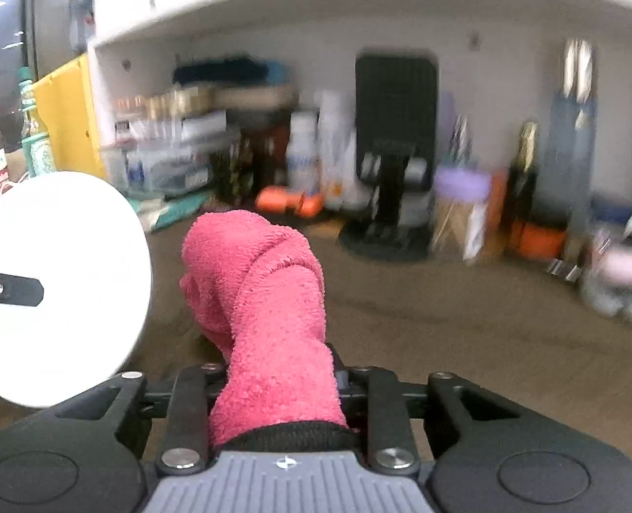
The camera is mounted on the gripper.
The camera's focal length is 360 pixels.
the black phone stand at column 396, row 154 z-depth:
279 mm.
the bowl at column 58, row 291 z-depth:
158 mm.
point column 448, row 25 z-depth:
325 mm.
